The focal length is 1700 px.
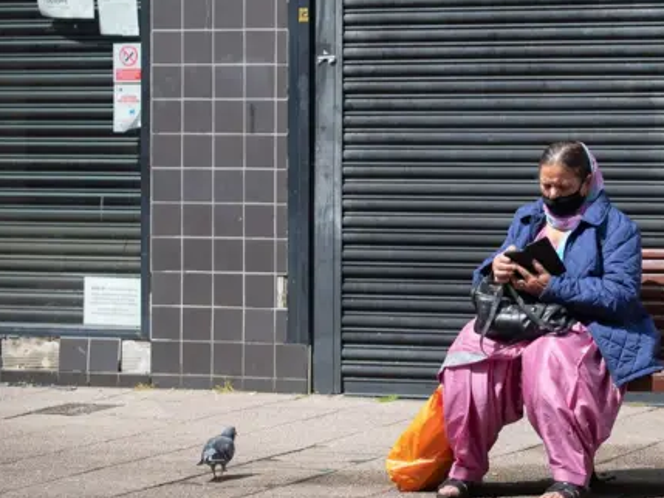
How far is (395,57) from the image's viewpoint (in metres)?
10.2

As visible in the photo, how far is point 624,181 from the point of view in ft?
32.0

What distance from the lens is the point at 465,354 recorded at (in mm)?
6816

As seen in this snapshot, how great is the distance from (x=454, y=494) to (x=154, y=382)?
4199 mm

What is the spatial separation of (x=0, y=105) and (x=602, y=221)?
5423 mm

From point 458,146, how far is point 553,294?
3.45 m

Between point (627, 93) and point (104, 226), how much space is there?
3.47 meters

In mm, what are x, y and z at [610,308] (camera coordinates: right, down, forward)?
(1096, 235, 6673)

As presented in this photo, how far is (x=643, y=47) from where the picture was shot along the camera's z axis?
9.69 metres

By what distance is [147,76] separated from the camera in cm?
1061

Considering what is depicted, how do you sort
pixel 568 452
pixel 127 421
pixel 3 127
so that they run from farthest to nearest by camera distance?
pixel 3 127 > pixel 127 421 > pixel 568 452

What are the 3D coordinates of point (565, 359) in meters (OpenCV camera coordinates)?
(0.91, 0.43, 6.63)

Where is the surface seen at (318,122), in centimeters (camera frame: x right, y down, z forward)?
(-8, -76, 1024)

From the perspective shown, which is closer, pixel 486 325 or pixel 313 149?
pixel 486 325

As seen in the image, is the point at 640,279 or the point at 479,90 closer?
the point at 640,279

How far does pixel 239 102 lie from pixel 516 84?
5.57 feet

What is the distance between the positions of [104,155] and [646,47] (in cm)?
352

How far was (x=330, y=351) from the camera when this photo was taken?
10.3m

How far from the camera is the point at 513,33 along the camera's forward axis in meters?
9.92

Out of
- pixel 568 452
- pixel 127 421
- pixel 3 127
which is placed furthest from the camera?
pixel 3 127

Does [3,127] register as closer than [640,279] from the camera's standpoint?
No

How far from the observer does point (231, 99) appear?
1038 cm

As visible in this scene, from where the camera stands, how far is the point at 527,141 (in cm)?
992
